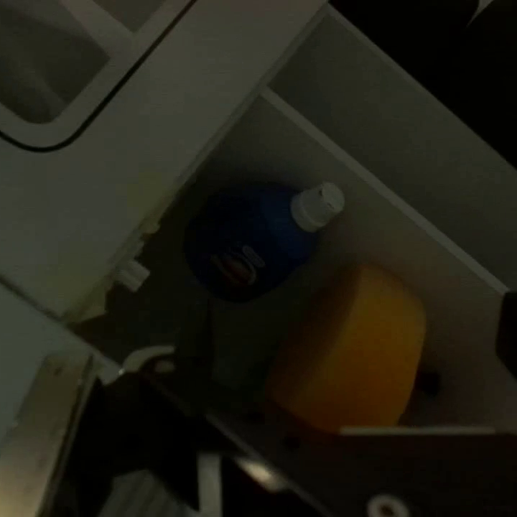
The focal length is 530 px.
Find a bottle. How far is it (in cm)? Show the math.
Pixel: (250, 234)
Edge pixels: (229, 188), (297, 266)
Size in pixels = sqrt((297 - 229)^2 + (266 - 188)^2) = 103 px
True size ≈ 6.6 cm
Distance from the camera = focal length * true size / size in pixels = 530 * 6.6 / 103 = 34.0 cm
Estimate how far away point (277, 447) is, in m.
0.083
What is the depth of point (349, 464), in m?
0.076
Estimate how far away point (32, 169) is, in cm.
18.0
